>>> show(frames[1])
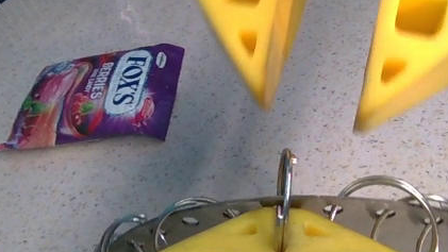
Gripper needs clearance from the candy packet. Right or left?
right
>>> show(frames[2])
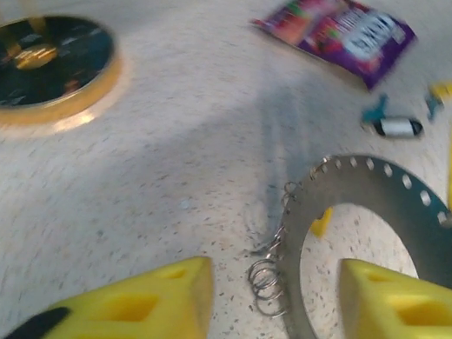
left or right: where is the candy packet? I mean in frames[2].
right
